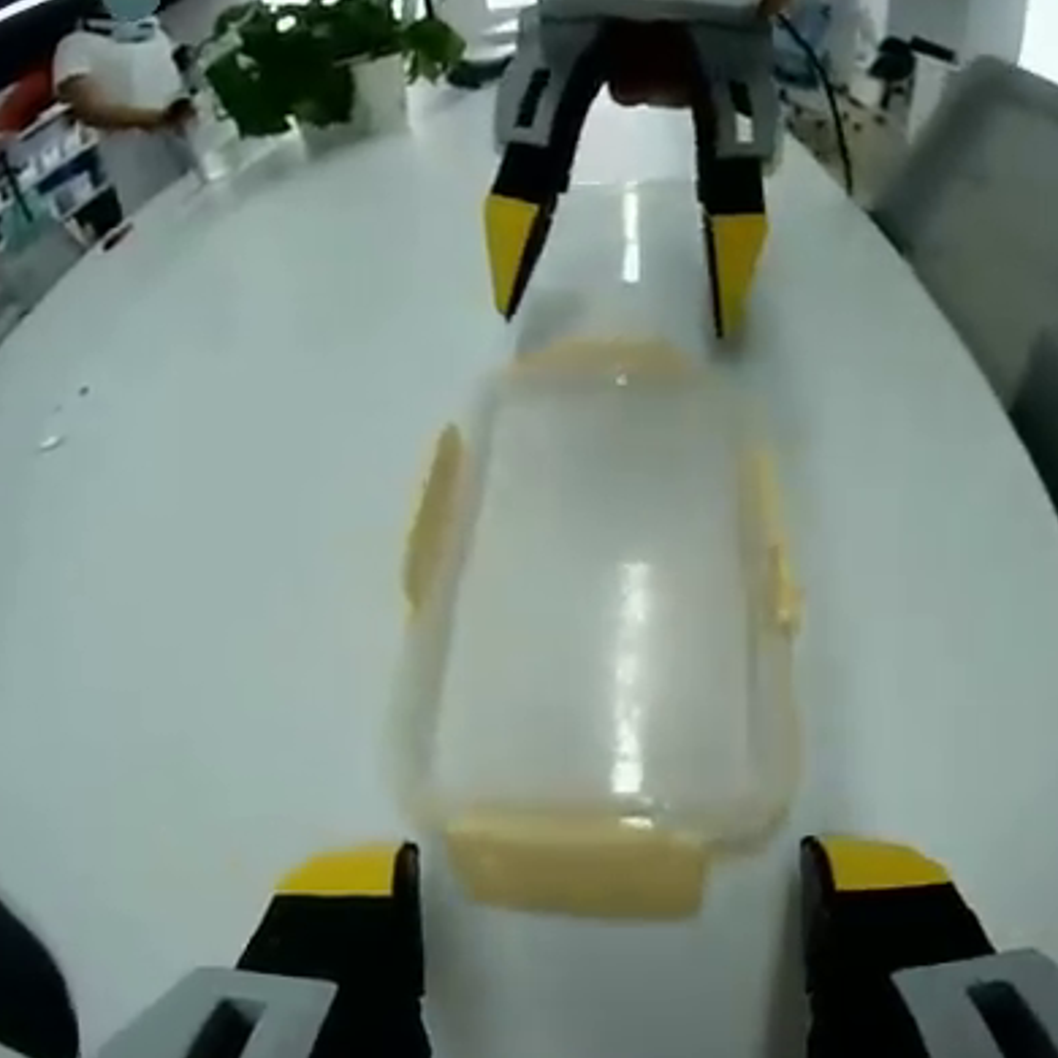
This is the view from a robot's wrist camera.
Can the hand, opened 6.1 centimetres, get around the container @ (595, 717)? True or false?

false

